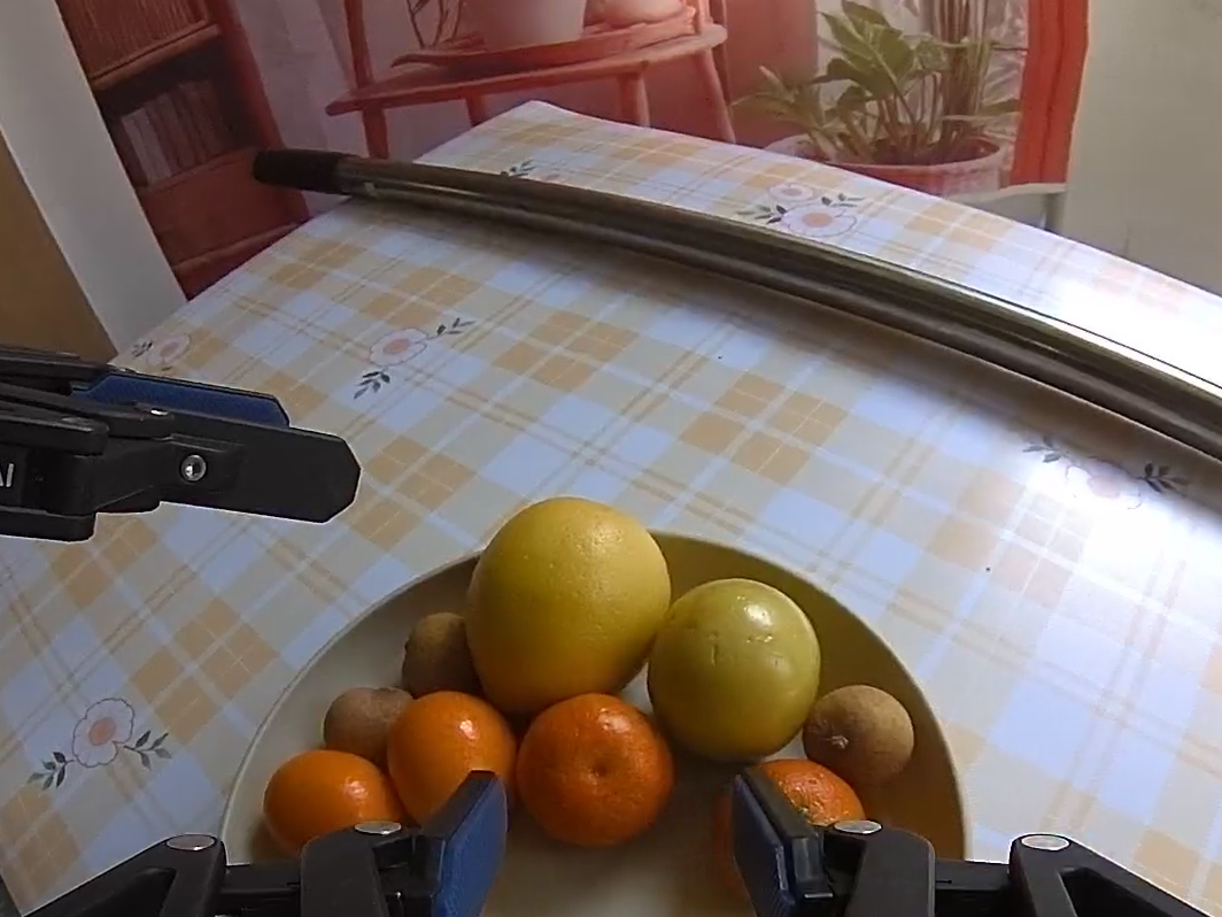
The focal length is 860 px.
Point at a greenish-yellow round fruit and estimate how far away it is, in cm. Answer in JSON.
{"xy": [732, 669], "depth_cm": 20.9}
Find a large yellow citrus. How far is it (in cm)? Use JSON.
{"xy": [567, 600], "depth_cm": 21.9}
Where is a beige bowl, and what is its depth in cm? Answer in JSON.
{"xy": [941, 762], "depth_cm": 19.9}
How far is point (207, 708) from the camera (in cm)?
27.8
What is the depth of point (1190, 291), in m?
0.361
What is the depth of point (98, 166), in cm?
83.8
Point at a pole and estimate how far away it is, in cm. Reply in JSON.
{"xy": [888, 277], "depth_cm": 33.8}
